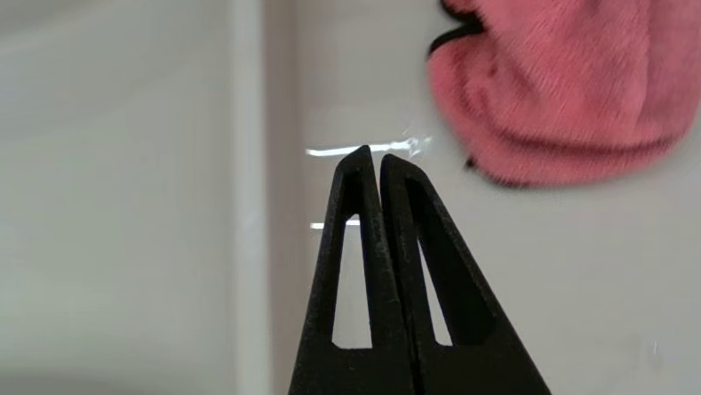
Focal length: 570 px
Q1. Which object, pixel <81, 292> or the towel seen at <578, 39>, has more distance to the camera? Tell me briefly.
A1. Pixel <81, 292>.

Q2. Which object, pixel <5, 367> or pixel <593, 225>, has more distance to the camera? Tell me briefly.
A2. Pixel <5, 367>.

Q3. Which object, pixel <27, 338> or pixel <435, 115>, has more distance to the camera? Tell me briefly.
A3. Pixel <27, 338>.

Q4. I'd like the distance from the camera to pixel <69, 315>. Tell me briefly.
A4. Pixel <69, 315> sits about 13.9 inches away.

